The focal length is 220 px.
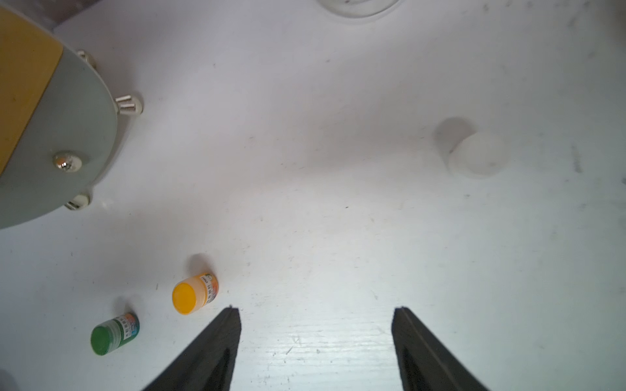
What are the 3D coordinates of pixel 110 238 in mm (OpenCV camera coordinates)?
(-288, 59, 310)

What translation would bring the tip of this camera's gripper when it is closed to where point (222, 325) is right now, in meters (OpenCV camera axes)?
(-0.034, -0.005, -0.015)

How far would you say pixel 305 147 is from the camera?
24.2 centimetres

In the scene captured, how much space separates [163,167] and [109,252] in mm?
143

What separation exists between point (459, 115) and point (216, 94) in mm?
273

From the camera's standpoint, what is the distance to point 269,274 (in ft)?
0.805

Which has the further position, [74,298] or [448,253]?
[74,298]

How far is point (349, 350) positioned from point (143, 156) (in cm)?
34.4

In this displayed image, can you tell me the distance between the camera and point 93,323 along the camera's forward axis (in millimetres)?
310

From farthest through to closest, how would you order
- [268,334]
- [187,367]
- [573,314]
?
[268,334] → [573,314] → [187,367]

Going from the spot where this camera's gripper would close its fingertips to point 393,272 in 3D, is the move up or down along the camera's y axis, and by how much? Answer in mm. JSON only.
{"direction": "down", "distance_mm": 20}

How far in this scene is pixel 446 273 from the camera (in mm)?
200

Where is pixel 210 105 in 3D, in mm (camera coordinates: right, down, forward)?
(-132, -104, 278)

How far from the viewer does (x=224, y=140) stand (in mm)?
270

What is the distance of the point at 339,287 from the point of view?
0.224m

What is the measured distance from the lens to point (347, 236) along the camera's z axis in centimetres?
22.5

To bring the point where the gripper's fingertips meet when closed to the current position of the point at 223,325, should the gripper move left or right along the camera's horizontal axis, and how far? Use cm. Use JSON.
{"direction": "left", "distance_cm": 3.4}

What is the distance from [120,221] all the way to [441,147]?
41.3 cm

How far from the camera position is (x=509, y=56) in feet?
0.644

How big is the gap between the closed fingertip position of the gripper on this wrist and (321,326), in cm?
15.3

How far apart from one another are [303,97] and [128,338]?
0.350 metres

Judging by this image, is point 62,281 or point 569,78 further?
point 62,281

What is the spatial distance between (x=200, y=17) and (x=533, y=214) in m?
0.423

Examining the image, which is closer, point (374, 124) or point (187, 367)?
point (187, 367)

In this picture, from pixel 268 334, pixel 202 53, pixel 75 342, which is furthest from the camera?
pixel 75 342

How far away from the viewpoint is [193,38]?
0.291 metres

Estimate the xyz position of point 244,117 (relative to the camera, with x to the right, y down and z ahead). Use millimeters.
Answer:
(-83, -85, 264)
